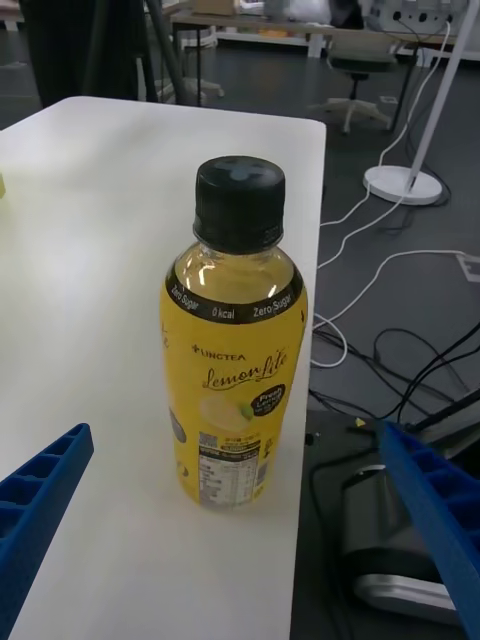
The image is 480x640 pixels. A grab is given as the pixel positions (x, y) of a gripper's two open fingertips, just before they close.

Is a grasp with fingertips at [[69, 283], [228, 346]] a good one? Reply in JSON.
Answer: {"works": false, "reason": "misses"}

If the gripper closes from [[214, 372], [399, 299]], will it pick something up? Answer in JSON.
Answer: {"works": false, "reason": "misses"}

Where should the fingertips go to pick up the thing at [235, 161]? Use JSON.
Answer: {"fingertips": [[159, 241], [313, 279]]}

